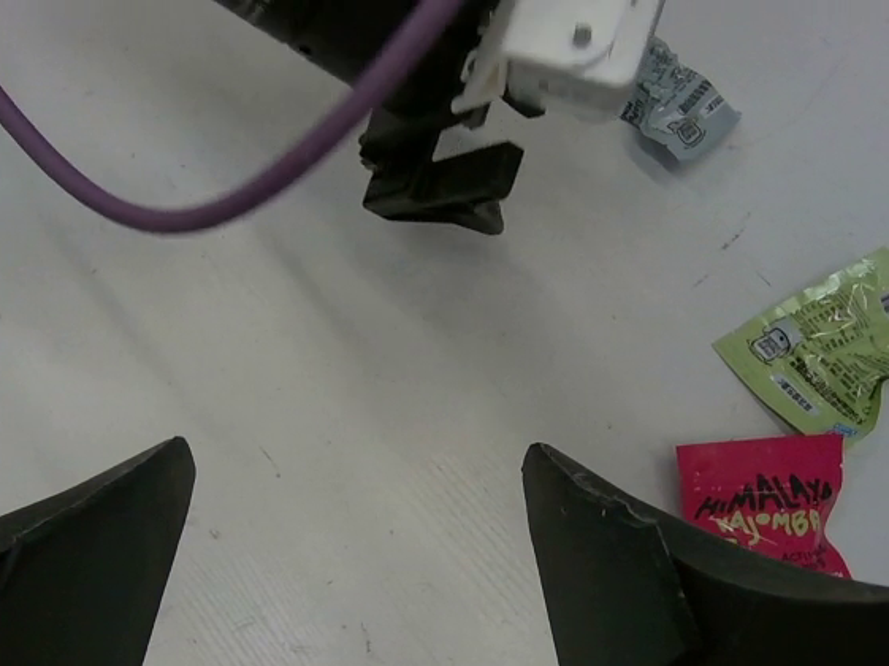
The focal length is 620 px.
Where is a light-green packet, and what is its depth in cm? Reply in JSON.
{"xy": [813, 355], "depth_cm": 35.6}
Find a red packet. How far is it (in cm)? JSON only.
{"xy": [759, 492], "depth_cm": 32.5}
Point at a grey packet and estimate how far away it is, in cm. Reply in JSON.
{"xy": [675, 107], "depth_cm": 38.8}
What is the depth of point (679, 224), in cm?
39.4
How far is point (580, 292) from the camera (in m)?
0.384
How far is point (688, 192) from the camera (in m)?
0.400
